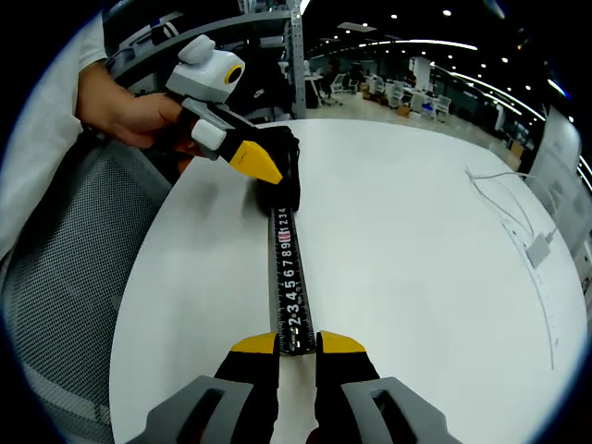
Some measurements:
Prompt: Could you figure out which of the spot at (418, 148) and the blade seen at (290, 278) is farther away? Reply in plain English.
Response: For the spot at (418, 148) versus the blade seen at (290, 278), the deeper object is the spot at (418, 148).

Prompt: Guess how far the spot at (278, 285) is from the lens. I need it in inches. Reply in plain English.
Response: The z-distance from the camera to the spot at (278, 285) is 5.2 in.

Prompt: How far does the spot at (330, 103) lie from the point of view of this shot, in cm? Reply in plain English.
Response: Along the camera's viewing axis, the spot at (330, 103) is 307.7 cm out.

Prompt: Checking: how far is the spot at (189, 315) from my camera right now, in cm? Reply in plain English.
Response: The camera is separated from the spot at (189, 315) by 14.1 cm.

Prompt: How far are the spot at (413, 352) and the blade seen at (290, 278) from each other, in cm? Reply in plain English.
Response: Measured point to point, the spot at (413, 352) and the blade seen at (290, 278) are 11.7 cm apart.

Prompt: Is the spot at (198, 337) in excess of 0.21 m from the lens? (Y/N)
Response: N

